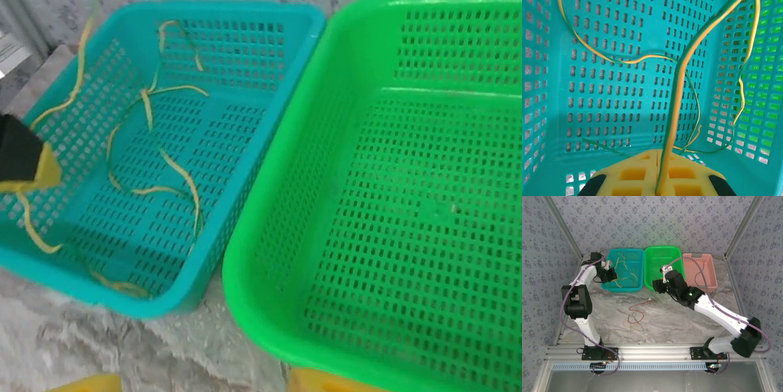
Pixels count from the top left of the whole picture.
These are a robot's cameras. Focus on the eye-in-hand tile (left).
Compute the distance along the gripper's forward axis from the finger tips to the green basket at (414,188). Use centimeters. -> Around 30.0 centimeters
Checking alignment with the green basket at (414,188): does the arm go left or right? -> Right
